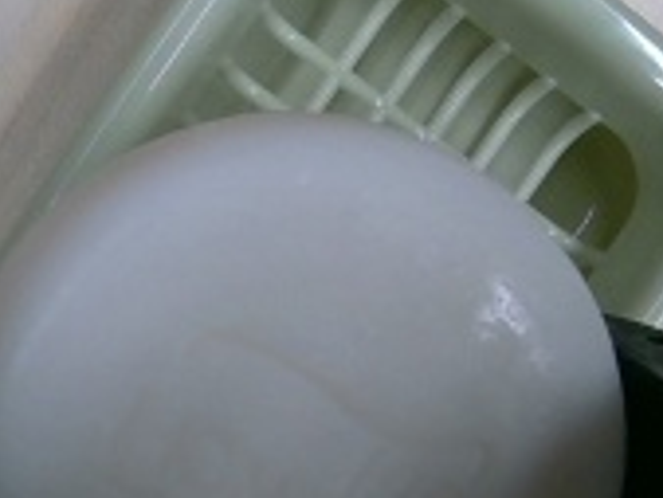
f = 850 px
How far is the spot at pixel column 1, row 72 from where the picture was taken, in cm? 13.8
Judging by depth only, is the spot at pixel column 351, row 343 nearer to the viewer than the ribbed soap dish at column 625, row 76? yes
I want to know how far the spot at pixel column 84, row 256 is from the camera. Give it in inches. 2.9
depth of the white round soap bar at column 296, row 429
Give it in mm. 74
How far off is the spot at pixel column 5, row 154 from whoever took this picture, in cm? 13.8
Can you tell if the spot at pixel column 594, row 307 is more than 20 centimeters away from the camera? no
